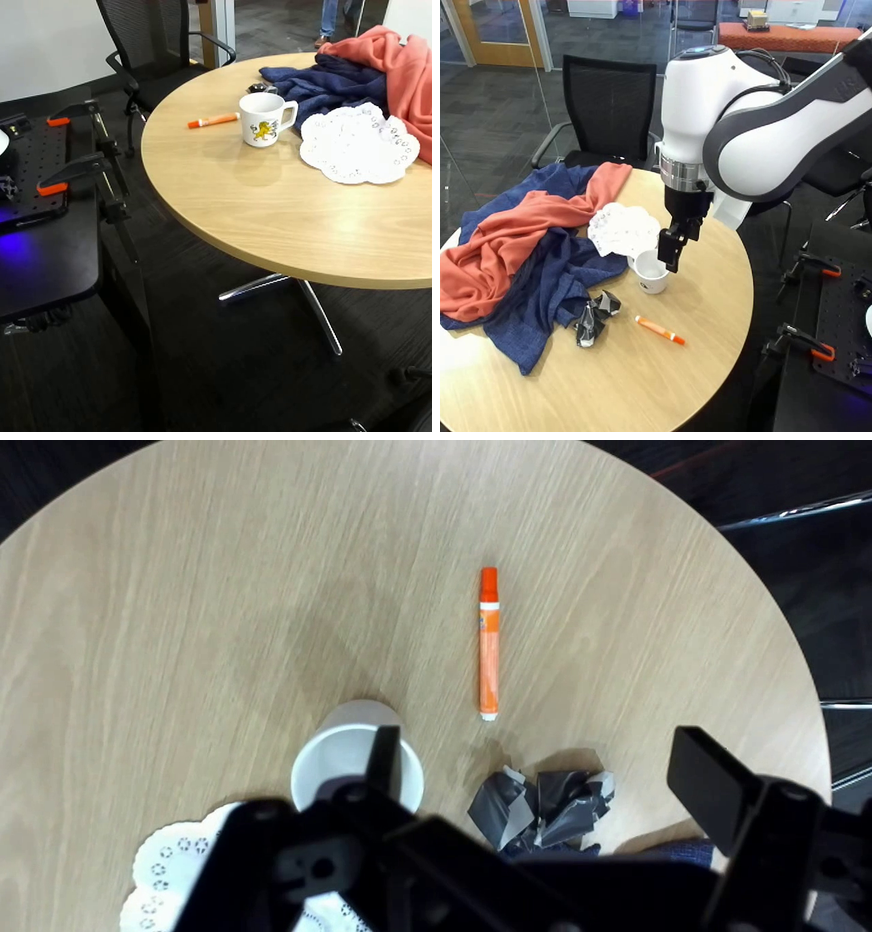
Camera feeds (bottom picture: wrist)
Identify the one closer to the camera: pixel <520, 596> or pixel <708, 797>. Use a full sentence. Between pixel <520, 596> and pixel <708, 797>, the lens is nearest to pixel <708, 797>.
Is pixel <772, 651> set back farther from the camera than pixel <64, 705>? yes
Is it the cup near <344, 750> or pixel <292, 889> that's farther from the camera? Use a full sentence. In terms of distance to the camera, between the cup near <344, 750> and pixel <292, 889> the larger belongs to the cup near <344, 750>.
Let me know the depth of pixel <296, 771>. Give it in mm. Use a full sentence. Measured from the camera, pixel <296, 771> is 341 millimeters away.
What's the distance from my viewpoint to pixel <150, 610> (mm)? Use a full sentence. The distance from the camera to pixel <150, 610> is 392 millimeters.
Could you tell me how far apart the cup near <344, 750> and pixel <708, 797> really are (mm)? Use a full sentence. In the real scene, the cup near <344, 750> and pixel <708, 797> are separated by 323 millimeters, point to point.
